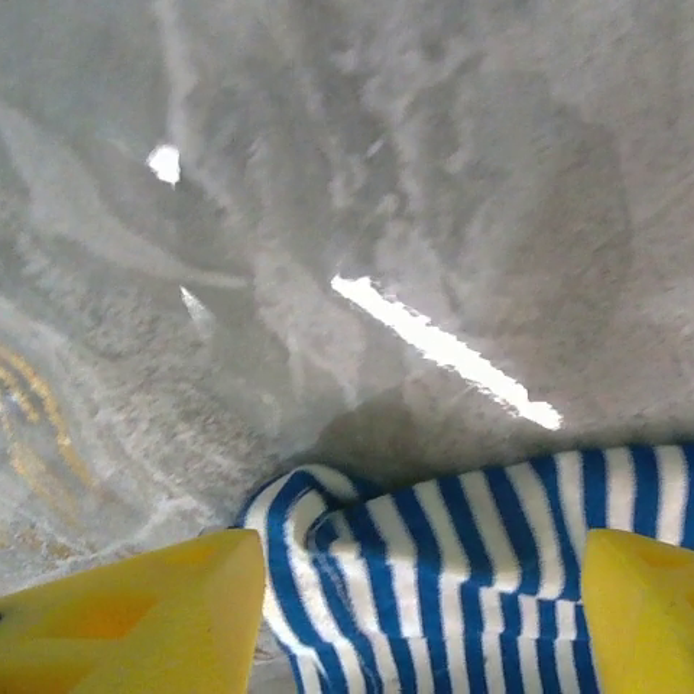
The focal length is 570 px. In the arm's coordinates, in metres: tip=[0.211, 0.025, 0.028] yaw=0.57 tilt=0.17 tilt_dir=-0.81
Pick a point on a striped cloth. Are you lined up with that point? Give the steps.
Striped cloth: at (431, 586)
Spot straight below the gripper: (419, 478)
Error right in the image ≈ 0.002 m
Error up in the image ≈ -0.017 m
Image right, in the arm's axes = (cos(yaw), sin(yaw)) = (cos(0.57), sin(0.57)) = (0.842, 0.540)
Image up, in the arm's axes = (-sin(yaw), cos(yaw)) = (-0.540, 0.842)
Move = error right × image right + error up × image up = 0.002 × (0.842, 0.540) + (-0.017) × (-0.540, 0.842) = (0.011, -0.013) m
Goal = tip + move = (0.211, 0.025) + (0.011, -0.013) = (0.222, 0.012) m
Distance to move = √(0.011² + (-0.013)²) = 0.017 m
Lined up (within 0.02 m)? 0.017 < 0.02, so yes
